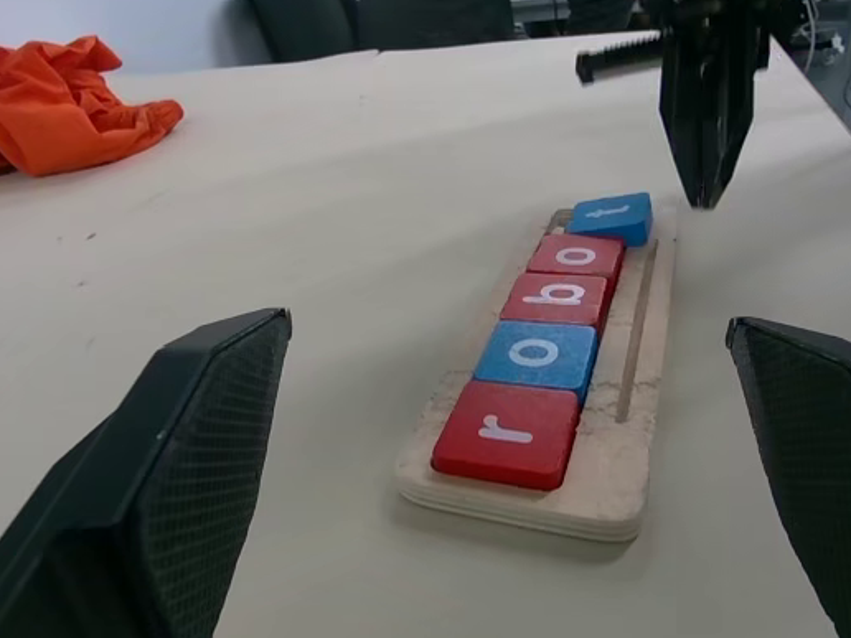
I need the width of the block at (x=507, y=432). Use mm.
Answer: Close to 31 mm.
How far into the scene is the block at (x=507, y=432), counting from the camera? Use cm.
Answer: The depth is 15.9 cm.
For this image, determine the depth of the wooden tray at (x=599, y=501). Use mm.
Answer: About 145 mm.
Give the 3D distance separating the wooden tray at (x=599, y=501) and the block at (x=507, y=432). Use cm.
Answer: It comes to 2.7 cm.
